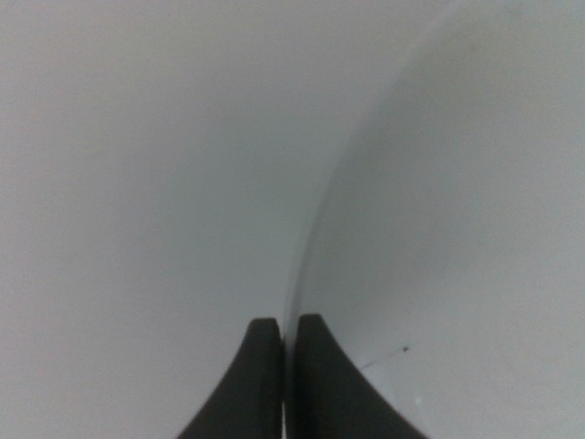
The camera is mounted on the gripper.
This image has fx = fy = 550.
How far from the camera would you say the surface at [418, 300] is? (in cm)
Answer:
15 cm.
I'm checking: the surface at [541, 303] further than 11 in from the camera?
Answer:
No.
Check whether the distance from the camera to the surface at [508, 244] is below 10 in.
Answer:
Yes.
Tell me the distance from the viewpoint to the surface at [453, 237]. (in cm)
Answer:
15 cm.
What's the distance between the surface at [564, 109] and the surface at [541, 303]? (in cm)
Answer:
5 cm.
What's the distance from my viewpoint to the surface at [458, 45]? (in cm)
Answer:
14 cm.
